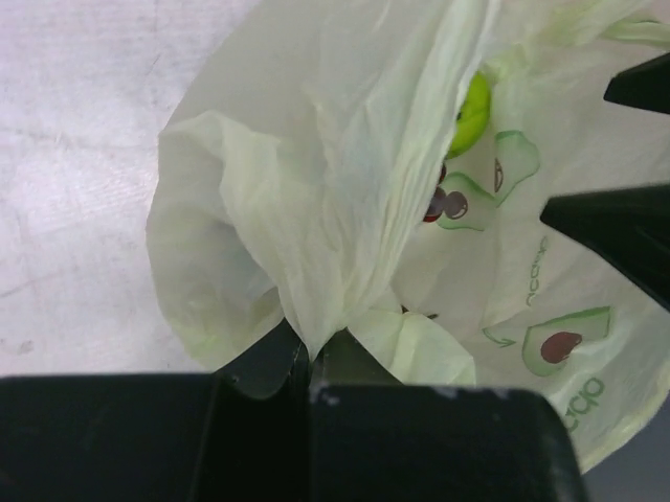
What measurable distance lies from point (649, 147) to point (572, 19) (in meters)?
0.087

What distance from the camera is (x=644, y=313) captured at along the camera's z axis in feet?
0.741

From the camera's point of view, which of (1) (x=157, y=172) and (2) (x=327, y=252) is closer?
(2) (x=327, y=252)

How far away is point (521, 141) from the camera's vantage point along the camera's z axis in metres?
0.266

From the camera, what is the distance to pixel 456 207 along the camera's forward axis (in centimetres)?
29.9

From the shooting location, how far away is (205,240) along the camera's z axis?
0.233m

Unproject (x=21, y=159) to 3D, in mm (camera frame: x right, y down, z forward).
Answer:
(-183, -57, 239)

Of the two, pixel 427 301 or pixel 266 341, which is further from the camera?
pixel 427 301

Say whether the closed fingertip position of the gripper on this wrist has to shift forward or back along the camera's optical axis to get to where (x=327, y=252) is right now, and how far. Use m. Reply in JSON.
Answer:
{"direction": "back", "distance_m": 0.024}

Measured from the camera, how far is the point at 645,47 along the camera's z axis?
0.757ft

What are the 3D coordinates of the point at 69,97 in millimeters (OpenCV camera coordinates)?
(-158, -95, 244)

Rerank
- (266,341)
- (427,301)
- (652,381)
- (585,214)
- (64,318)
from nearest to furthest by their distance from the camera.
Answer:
(266,341) → (585,214) → (652,381) → (64,318) → (427,301)

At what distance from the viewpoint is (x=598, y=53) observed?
0.789ft

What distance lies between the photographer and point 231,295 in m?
0.238

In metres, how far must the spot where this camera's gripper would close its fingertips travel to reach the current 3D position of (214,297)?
0.116

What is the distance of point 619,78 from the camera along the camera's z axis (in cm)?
20.6

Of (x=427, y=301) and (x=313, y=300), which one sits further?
(x=427, y=301)

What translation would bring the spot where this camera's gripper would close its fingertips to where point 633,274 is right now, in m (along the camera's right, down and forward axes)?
(0.130, -0.009, 0.019)

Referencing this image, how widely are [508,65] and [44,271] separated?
0.312 metres

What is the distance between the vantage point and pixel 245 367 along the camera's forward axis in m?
0.081

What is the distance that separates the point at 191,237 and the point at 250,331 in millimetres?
64

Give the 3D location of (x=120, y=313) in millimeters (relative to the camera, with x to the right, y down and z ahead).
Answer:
(-136, 37, 262)

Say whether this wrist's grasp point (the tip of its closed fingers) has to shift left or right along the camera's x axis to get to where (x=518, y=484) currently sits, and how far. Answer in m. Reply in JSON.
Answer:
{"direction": "right", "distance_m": 0.018}

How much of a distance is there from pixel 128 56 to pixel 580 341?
32.1 cm

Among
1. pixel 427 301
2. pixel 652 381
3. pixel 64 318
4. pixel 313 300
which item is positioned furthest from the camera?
pixel 427 301

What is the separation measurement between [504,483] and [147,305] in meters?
0.273

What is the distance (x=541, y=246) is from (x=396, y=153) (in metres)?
0.170
